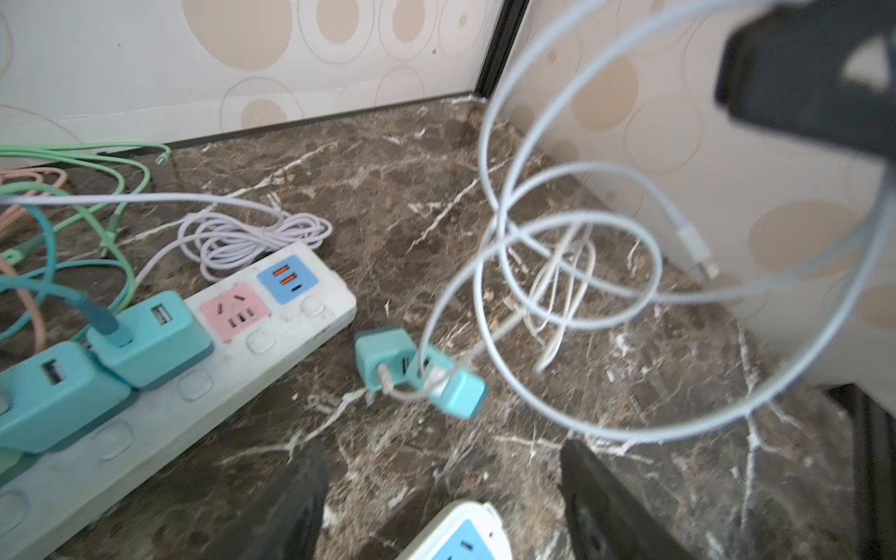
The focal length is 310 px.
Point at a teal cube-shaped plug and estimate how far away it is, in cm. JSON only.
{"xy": [169, 345], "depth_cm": 17.1}
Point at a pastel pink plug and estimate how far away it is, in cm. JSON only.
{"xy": [238, 308], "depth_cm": 22.8}
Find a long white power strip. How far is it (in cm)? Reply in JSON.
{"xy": [76, 481], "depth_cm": 15.9}
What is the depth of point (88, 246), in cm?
25.2
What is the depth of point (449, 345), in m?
0.293
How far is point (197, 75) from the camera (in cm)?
33.9
